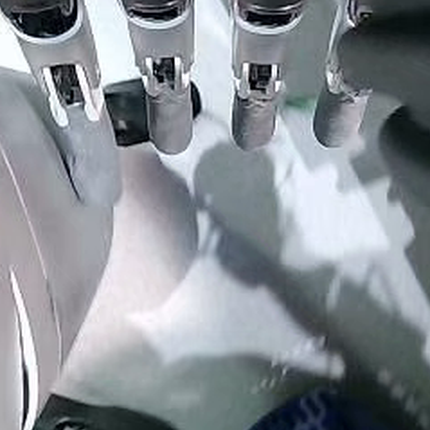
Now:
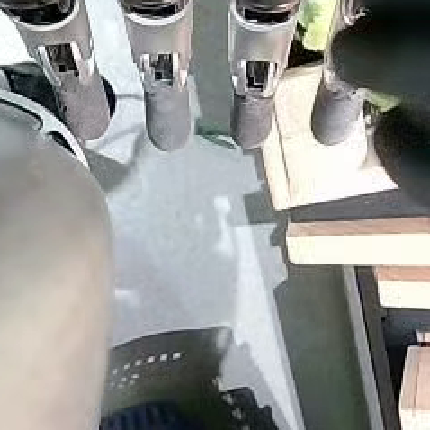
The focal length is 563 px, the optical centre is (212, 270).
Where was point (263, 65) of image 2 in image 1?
on the gripper
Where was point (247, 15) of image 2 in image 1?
on the gripper
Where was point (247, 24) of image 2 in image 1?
on the gripper
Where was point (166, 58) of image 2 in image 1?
on the gripper
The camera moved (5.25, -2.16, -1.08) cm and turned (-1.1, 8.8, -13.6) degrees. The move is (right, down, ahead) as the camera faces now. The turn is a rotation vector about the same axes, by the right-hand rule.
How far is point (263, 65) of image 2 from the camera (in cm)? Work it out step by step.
Match in image 1: it moves with the camera, so can't triangulate
Depth ≈ 15.8 cm
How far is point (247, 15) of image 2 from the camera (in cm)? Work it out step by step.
Match in image 1: it moves with the camera, so can't triangulate
Depth ≈ 14.2 cm
